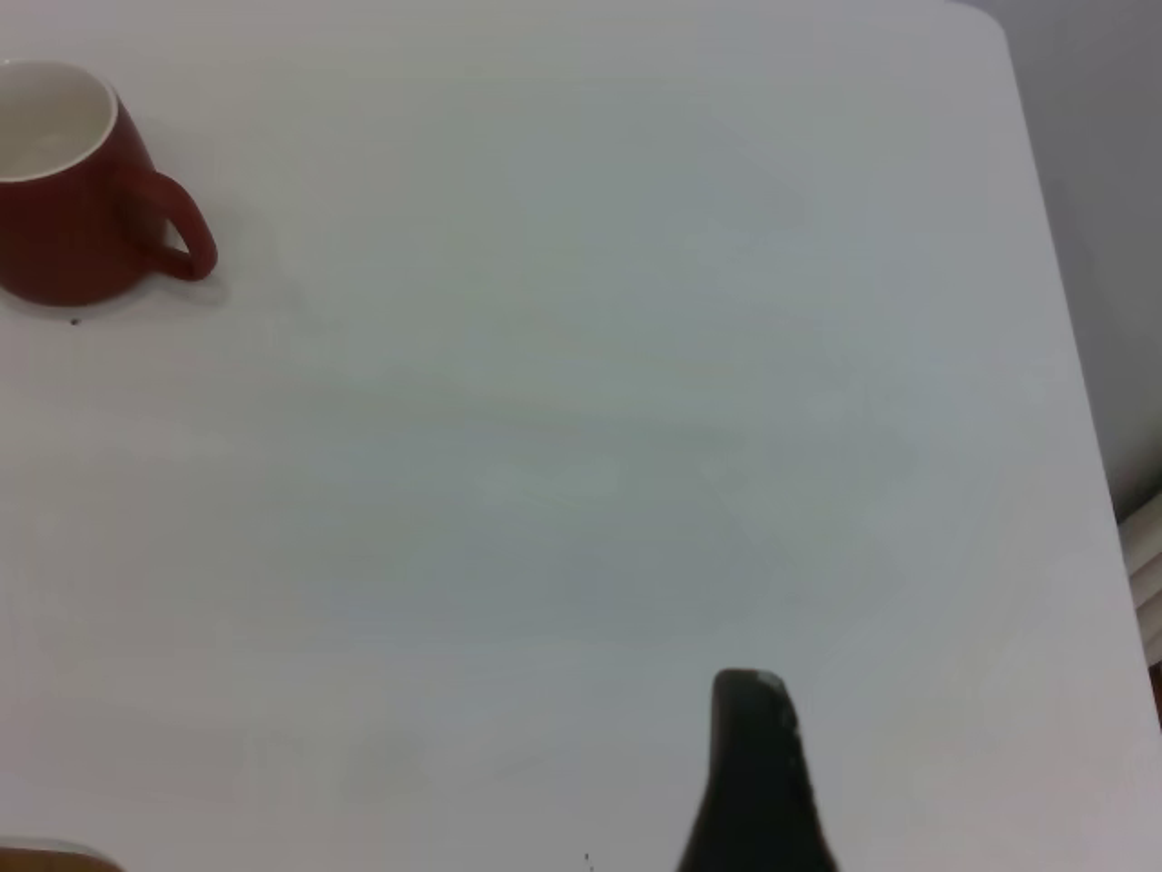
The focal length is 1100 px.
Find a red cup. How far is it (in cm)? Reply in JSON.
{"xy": [86, 208], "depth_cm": 49.3}
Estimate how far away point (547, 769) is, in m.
0.463
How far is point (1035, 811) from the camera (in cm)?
47.2
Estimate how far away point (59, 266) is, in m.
0.515
